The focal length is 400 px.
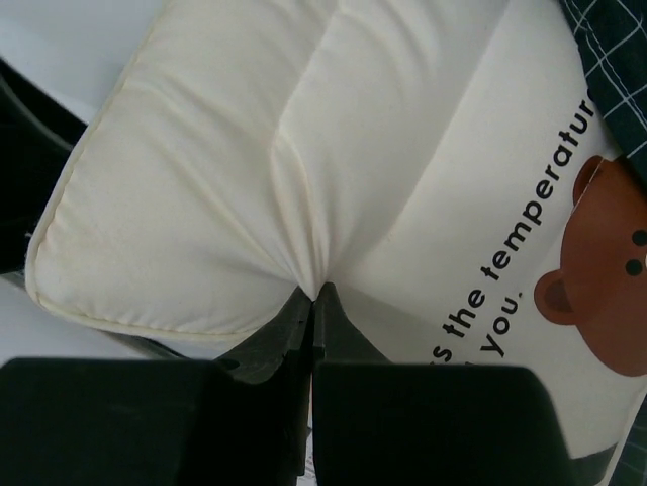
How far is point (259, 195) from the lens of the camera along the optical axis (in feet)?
0.57

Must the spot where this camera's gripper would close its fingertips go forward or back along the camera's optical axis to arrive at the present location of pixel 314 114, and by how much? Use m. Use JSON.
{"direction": "forward", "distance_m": 0.032}

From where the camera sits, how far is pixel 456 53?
7.35 inches

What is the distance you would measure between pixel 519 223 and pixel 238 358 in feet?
0.53

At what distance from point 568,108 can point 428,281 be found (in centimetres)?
11.0

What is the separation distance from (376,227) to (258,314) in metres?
0.07

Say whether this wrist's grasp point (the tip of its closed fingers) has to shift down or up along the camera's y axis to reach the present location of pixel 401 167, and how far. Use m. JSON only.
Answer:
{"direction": "up", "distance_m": 0.053}

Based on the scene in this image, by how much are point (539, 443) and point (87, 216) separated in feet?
0.64

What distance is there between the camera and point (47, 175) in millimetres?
170

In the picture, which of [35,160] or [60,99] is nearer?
[35,160]

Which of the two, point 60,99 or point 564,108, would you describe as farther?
point 60,99

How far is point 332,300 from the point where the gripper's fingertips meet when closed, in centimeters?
2.9

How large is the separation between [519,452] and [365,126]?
6.57 inches

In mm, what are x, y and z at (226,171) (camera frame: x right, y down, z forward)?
(-45, -31, 176)

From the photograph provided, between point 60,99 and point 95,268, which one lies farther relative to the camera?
point 60,99

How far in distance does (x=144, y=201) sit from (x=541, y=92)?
0.640 feet

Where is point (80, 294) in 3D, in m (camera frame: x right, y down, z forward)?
(-0.110, 0.023, 0.175)

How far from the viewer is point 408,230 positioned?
19.0 centimetres

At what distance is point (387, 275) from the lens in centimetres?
18.9

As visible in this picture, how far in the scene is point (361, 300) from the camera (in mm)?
187

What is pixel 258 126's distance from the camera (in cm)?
18.1

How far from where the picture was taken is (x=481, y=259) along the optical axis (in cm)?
19.3

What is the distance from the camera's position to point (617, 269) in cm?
19.6

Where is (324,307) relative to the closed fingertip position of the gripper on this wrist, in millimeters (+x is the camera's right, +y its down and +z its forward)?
(4, 0, -35)

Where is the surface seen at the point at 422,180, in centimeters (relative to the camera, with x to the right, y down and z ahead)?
(4.4, -2.9, 19.1)
